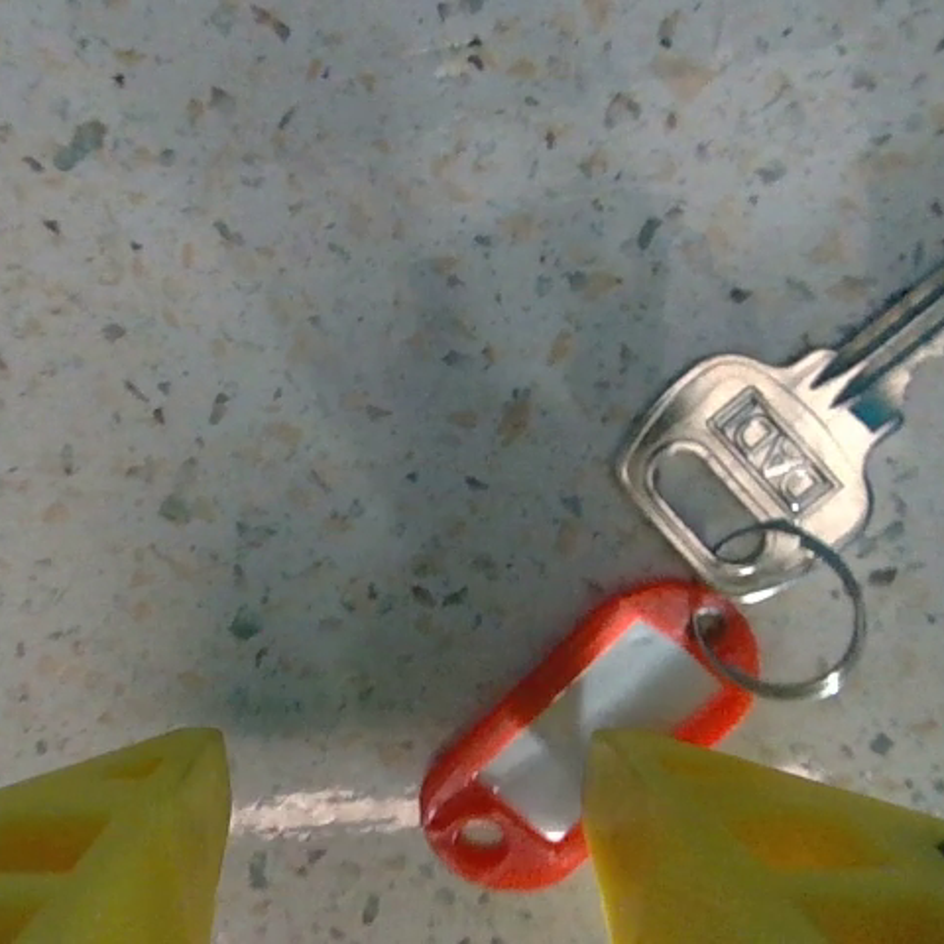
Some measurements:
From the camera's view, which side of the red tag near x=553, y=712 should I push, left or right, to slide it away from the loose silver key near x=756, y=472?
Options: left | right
right
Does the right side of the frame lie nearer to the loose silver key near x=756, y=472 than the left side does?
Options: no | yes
yes
